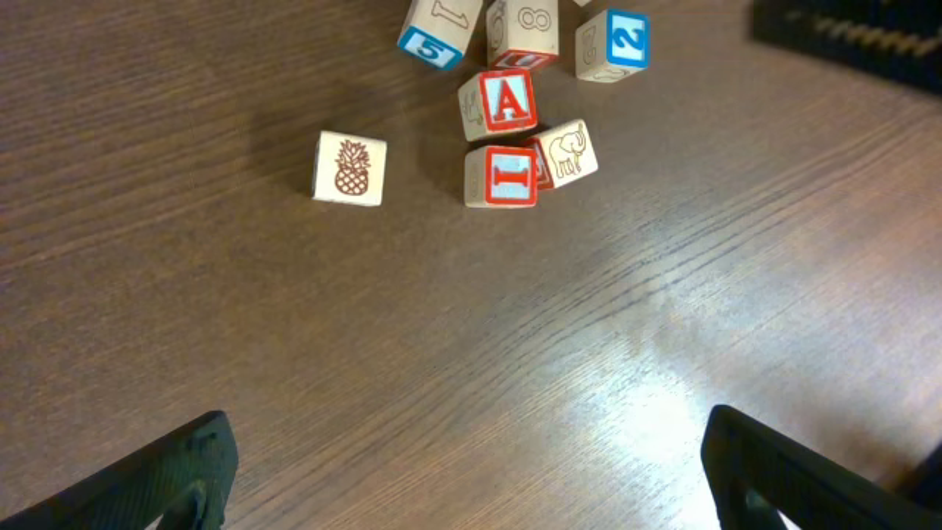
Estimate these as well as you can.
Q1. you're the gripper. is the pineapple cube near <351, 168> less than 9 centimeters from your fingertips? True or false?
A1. false

